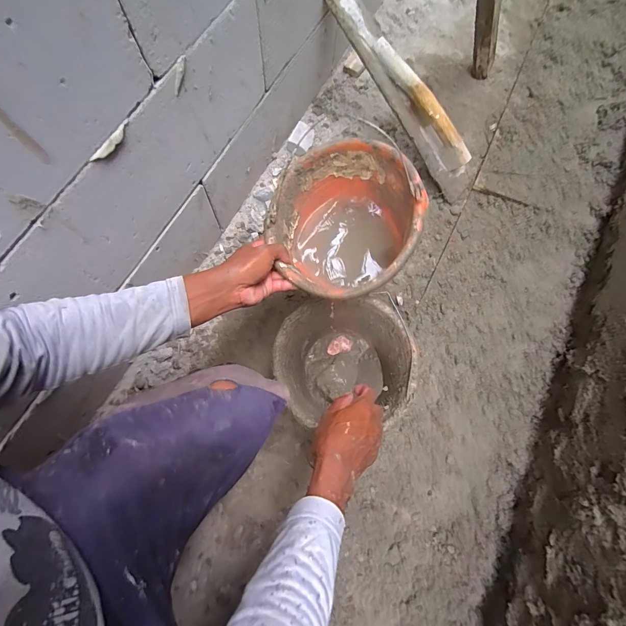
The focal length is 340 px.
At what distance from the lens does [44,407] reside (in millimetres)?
533

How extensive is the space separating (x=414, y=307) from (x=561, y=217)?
437 millimetres

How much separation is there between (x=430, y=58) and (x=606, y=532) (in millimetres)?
1245

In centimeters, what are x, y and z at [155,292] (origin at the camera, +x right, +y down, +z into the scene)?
(-19.3, -2.6, 40.7)

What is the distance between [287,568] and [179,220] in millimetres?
568

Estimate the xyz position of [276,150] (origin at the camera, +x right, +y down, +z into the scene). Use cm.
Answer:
(-9.7, -43.6, 87.7)

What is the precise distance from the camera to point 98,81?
0.36 metres

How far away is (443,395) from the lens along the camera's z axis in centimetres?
73.0

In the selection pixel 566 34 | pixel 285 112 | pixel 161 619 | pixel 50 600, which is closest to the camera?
pixel 50 600

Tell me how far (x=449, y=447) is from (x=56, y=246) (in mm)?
756

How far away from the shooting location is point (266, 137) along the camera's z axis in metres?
0.79

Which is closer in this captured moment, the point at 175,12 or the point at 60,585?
the point at 60,585

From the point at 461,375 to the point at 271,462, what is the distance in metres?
0.45

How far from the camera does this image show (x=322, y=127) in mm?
946

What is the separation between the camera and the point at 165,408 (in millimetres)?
380

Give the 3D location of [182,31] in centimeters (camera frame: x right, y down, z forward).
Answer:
(-17.3, -37.4, 42.8)

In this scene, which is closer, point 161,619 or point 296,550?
point 296,550

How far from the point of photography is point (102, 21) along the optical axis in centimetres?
33.1

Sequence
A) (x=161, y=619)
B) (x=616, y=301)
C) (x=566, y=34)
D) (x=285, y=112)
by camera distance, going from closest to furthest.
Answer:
1. (x=161, y=619)
2. (x=616, y=301)
3. (x=285, y=112)
4. (x=566, y=34)

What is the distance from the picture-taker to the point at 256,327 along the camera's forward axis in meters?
0.82

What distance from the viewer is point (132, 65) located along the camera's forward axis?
1.270ft

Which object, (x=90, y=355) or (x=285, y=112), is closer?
(x=90, y=355)

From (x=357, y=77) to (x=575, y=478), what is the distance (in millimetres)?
1104
